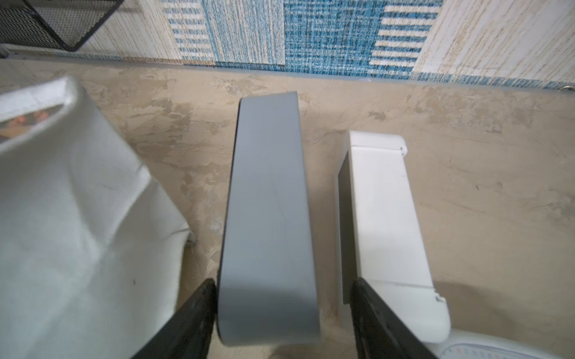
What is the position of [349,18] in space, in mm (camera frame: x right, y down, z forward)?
(94, -214, 292)

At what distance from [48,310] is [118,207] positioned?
55 mm

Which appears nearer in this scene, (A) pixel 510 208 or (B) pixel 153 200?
(B) pixel 153 200

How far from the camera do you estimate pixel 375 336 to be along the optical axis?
0.074m

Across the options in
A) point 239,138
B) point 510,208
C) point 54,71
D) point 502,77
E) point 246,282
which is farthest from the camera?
point 54,71

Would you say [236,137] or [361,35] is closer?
[236,137]

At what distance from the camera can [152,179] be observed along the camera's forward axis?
15.6 cm

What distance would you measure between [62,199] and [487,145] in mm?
385

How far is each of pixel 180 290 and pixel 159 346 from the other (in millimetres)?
137

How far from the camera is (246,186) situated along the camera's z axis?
4.22 inches

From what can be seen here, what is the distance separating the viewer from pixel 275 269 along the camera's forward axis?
8.7 cm

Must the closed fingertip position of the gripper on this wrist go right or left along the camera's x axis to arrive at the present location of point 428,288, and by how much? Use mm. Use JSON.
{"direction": "right", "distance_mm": 78}

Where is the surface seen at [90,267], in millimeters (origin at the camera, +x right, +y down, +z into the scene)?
(-103, 44, 107)

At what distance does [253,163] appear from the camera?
0.114 meters

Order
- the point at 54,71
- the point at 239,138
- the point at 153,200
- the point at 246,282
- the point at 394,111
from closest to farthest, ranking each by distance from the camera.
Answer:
the point at 246,282 < the point at 239,138 < the point at 153,200 < the point at 394,111 < the point at 54,71

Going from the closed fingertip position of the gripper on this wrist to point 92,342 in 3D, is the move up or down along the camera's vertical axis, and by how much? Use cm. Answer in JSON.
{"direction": "down", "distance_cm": 2.6}

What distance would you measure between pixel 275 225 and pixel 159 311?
115 mm

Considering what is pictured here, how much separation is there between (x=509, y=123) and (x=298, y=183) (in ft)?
1.057

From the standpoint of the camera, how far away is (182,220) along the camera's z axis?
0.614 feet

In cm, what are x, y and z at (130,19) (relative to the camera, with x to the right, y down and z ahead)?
(-26.4, -25.2, 34.5)

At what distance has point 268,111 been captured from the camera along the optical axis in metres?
0.134

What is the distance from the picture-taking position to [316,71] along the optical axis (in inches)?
13.99

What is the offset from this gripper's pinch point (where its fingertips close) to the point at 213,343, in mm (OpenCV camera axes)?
(-56, 71, 63)

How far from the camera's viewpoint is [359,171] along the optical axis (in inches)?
5.82

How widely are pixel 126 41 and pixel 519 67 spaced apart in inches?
25.64

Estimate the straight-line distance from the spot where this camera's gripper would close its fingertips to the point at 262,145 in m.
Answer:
0.074

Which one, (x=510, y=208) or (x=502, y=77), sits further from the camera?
(x=502, y=77)
